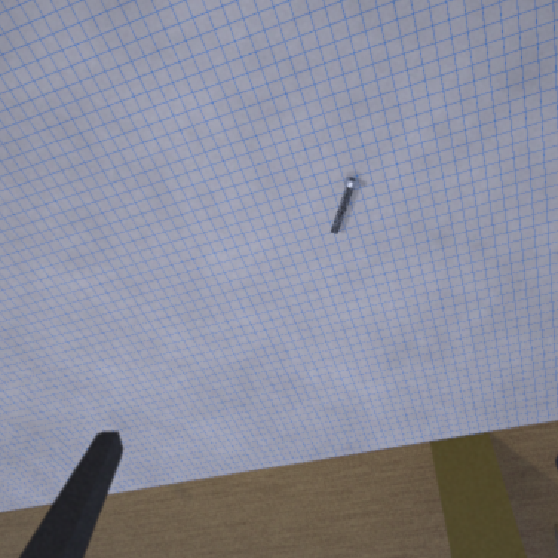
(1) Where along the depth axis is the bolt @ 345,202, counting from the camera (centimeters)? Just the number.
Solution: 32.8
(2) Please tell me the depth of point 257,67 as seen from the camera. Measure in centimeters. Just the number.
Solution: 29.3
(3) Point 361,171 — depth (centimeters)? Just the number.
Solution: 32.2
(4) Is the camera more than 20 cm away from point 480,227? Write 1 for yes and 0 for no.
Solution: 1
